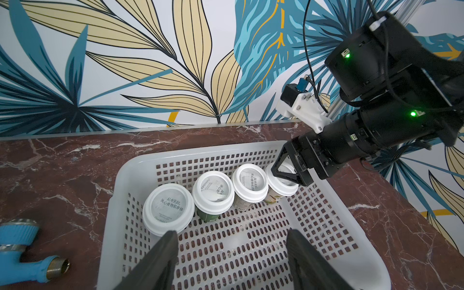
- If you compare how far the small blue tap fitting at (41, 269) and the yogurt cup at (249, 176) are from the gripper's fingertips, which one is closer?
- the yogurt cup
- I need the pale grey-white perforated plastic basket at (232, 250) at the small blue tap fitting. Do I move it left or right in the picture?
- left
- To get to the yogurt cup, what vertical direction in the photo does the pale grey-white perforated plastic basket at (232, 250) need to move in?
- up
